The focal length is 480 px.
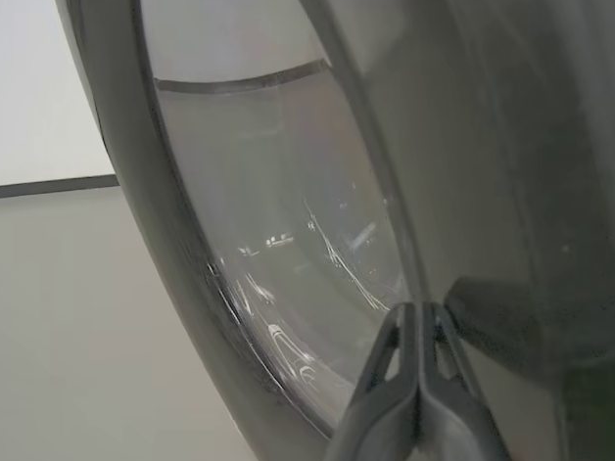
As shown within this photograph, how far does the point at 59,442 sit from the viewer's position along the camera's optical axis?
766mm

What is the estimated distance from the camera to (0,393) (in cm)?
88.3

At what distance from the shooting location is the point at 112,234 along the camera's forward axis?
136.8cm

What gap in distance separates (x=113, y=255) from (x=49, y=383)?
16.44 inches

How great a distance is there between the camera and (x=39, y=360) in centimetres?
94.7

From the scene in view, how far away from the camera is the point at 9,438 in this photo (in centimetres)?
79.1

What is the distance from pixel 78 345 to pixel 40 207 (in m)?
0.770

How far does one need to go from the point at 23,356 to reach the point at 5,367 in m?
0.032

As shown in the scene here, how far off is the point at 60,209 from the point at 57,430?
90.9 cm

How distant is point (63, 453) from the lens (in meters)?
0.748

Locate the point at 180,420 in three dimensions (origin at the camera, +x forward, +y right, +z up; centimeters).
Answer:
(77.0, -19.1, -29.0)

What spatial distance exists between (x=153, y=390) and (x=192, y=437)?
0.136 metres

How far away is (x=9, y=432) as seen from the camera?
0.802 meters

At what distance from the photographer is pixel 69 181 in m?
1.660

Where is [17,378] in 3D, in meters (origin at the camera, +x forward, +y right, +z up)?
(0.913, -0.495, -0.256)

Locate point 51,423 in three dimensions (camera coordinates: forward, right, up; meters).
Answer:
(0.805, -0.390, -0.298)

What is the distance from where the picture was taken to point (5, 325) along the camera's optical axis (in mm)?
1067
